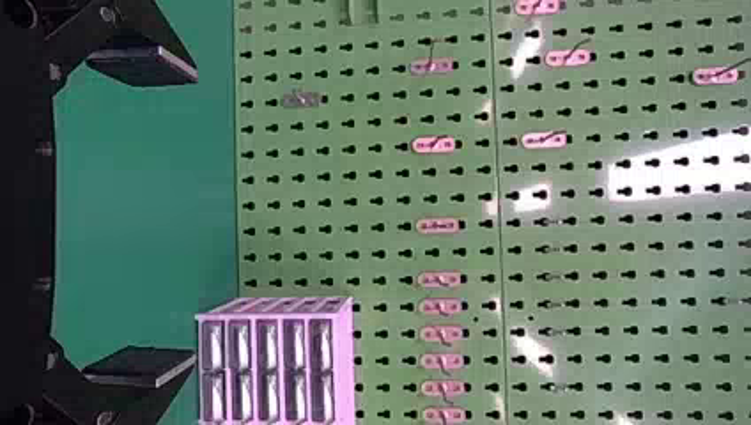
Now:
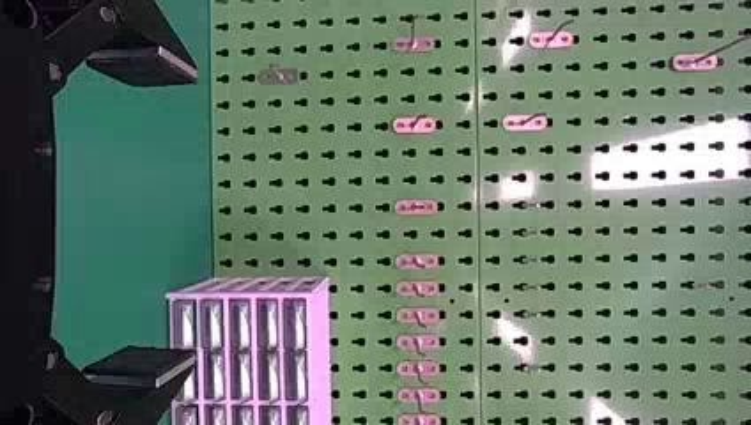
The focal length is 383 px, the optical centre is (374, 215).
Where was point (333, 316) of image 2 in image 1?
[357, 335]
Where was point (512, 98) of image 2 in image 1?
[531, 116]
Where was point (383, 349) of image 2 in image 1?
[407, 369]
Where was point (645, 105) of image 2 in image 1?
[666, 119]
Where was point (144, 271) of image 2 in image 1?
[175, 294]
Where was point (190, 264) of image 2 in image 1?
[217, 285]
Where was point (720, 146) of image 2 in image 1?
[745, 158]
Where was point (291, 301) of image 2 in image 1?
[317, 322]
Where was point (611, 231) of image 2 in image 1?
[636, 246]
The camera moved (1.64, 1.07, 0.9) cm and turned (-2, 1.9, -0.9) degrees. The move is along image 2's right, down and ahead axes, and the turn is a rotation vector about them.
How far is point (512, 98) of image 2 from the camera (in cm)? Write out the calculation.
In image 1: (531, 116)
Lens distortion: small
Without the rotation = (531, 116) rotated by (2, -1.9, 0.9) degrees = (519, 105)
Disparity in x = 519 - 512 = 7 px, too small to triangulate
Estimated depth ≈ 72.4 cm
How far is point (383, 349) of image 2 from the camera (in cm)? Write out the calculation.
In image 1: (407, 369)
Lens distortion: small
Without the rotation = (407, 369) rotated by (2, -1.9, 0.9) degrees = (392, 354)
Disparity in x = 392 - 383 = 9 px, too small to triangulate
Estimated depth ≈ 70.7 cm
